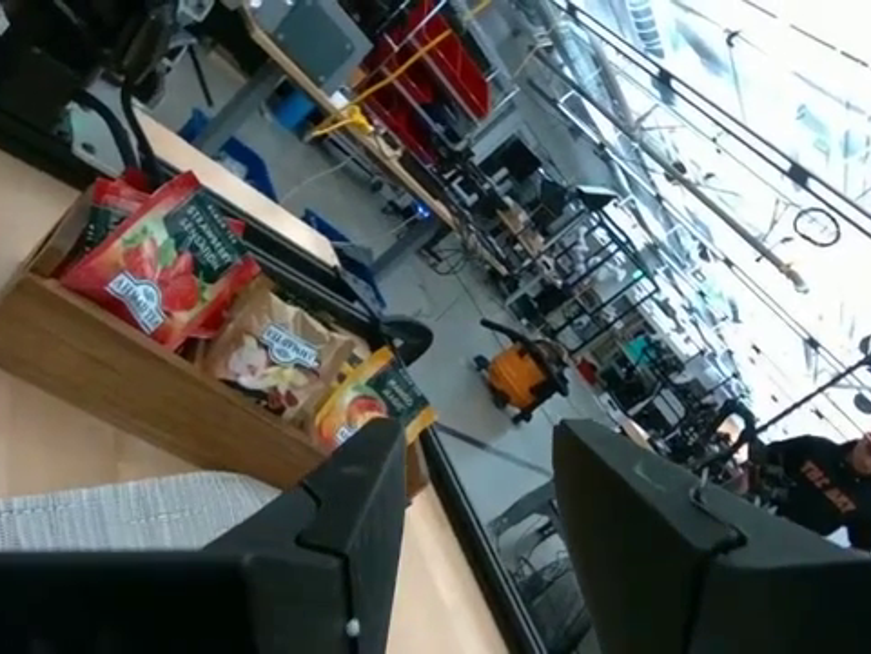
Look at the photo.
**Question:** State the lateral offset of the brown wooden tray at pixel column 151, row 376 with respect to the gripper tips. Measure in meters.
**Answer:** left: 0.140

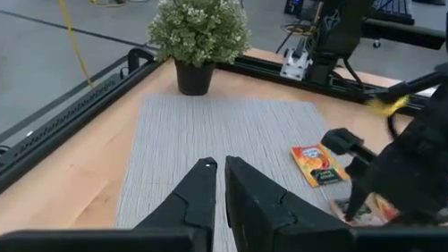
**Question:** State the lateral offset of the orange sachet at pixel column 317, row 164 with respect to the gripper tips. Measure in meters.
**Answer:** right: 0.192

